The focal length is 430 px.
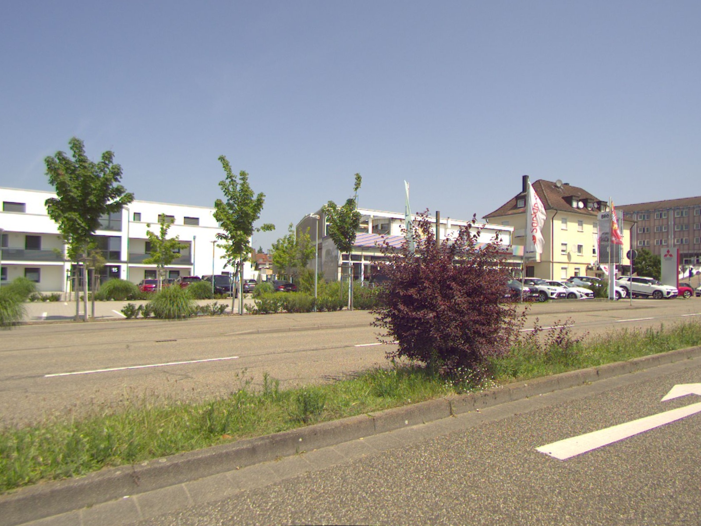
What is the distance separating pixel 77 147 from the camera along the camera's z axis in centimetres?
1312

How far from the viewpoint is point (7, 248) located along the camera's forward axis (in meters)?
37.7

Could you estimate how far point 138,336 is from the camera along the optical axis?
34.4ft

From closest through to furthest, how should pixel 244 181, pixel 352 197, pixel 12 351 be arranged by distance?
pixel 12 351 < pixel 244 181 < pixel 352 197

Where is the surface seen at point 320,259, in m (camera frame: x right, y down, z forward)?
(-2.29, -0.22, 33.39)

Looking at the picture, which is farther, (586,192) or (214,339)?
(586,192)

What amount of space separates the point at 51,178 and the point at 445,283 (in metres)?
13.5

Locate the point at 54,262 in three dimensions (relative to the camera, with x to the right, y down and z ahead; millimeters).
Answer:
(-28835, -74, 41184)

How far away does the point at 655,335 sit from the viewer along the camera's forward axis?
889 centimetres

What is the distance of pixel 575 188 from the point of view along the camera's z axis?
6104 centimetres

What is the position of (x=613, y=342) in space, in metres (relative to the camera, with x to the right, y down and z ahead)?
(4.59, 1.34, 7.70)

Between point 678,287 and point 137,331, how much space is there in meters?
46.7

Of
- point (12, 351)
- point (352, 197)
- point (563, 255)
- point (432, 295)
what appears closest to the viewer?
point (432, 295)

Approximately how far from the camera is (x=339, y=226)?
724 inches

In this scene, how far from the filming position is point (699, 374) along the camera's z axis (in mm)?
6552

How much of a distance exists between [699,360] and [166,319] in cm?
1306

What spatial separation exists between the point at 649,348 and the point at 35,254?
152 ft

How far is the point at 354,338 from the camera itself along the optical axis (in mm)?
10524

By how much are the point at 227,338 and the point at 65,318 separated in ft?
19.4

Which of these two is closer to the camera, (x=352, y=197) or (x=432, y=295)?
(x=432, y=295)

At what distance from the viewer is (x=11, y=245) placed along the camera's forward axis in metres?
39.3

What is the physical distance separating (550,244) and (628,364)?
48606 mm

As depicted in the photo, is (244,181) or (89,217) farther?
(244,181)
